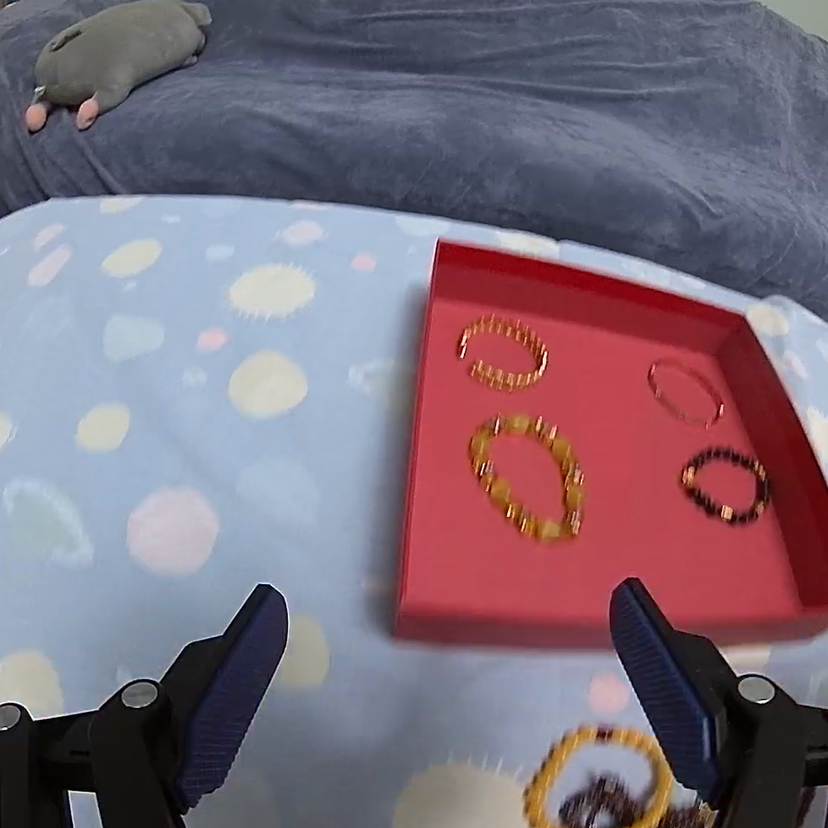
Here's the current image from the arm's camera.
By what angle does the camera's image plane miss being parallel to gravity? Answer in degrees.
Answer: Roughly 48 deg.
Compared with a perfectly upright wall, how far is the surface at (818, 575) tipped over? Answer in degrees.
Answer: Roughly 2 deg.
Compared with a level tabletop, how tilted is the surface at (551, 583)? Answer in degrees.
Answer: Roughly 1 deg.
